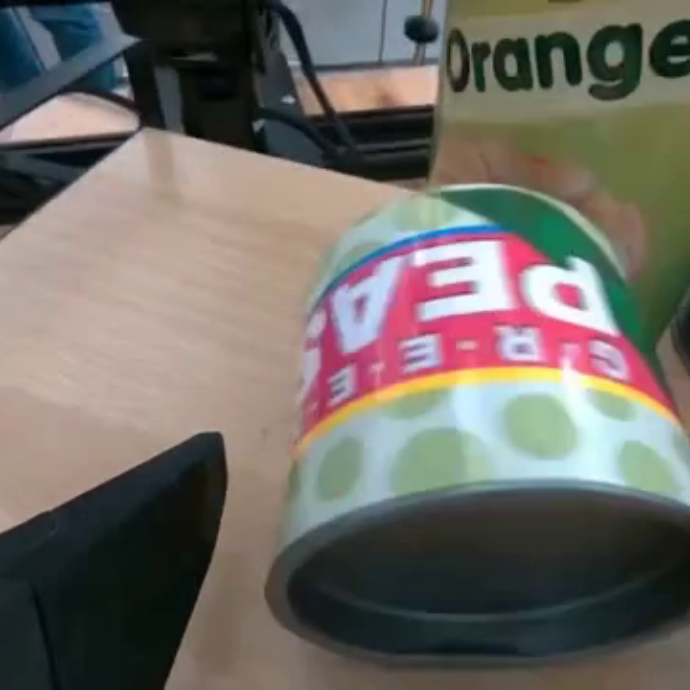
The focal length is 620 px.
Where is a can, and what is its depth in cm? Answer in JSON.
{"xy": [506, 537], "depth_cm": 9.1}
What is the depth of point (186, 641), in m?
0.112
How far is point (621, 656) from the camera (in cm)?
11.3
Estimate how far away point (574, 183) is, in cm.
10.8
